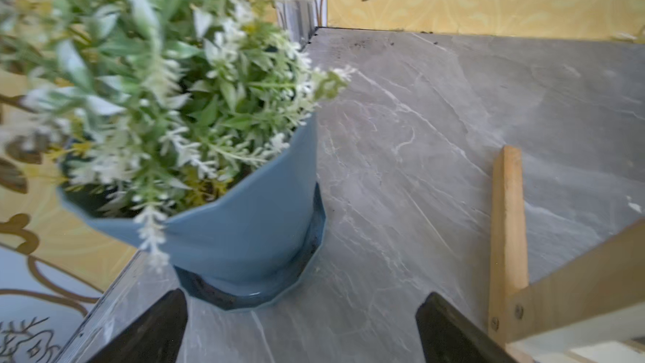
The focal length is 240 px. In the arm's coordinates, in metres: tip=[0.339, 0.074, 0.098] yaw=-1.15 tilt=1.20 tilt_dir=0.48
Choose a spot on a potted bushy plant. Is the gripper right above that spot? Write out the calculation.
Potted bushy plant: at (175, 90)
Going straight down, the gripper lands at: (317, 343)
Offset right in the picture ≈ -0.039 m
Offset up in the picture ≈ 0.059 m
Picture right, in the arm's axes = (cos(yaw), sin(yaw)) = (cos(-1.15), sin(-1.15)) = (0.408, -0.913)
Picture up, in the arm's axes = (-sin(yaw), cos(yaw)) = (0.913, 0.408)
Move = offset right × picture right + offset up × picture up = -0.039 × (0.408, -0.913) + 0.059 × (0.913, 0.408) = (0.038, 0.060) m
Target = tip + move = (0.339, 0.074) + (0.038, 0.060) = (0.377, 0.134) m
Length of the move = √(0.038² + 0.060²) = 0.071 m
Lined up (within 0.02 m)? 0.071 ≥ 0.02, so no
